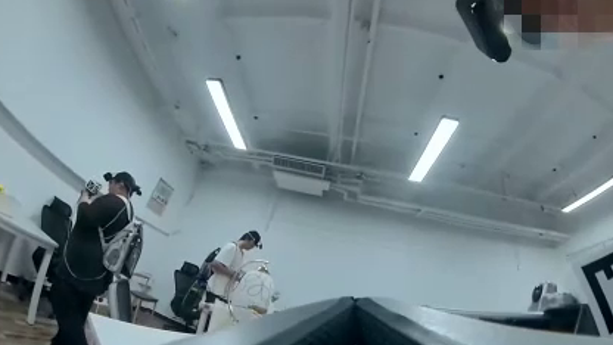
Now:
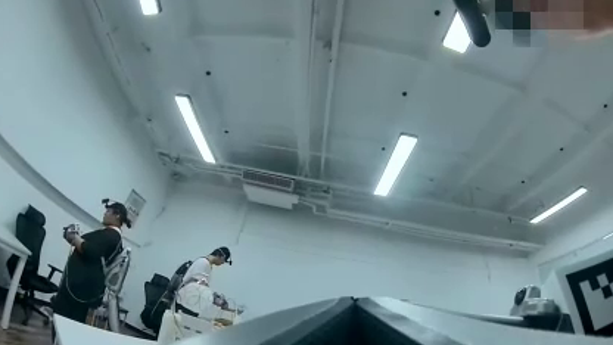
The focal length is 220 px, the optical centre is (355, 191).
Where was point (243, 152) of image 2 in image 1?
[274, 138]
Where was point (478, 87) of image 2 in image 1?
[516, 71]
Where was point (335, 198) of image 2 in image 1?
[366, 184]
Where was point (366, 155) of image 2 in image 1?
[398, 140]
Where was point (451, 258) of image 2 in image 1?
[481, 247]
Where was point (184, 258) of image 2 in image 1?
[214, 245]
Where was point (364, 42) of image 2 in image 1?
[403, 22]
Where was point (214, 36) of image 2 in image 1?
[246, 18]
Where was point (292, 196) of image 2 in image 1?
[323, 183]
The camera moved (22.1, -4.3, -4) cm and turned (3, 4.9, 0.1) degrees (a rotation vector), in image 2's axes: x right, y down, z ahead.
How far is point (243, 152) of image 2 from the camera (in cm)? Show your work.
Match in image 1: (274, 138)
Lens distortion: too large to triangulate
Estimated depth ≈ 368.9 cm
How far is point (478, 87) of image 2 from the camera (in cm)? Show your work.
Match in image 1: (516, 71)
Lens distortion: too large to triangulate
Estimated depth ≈ 241.9 cm
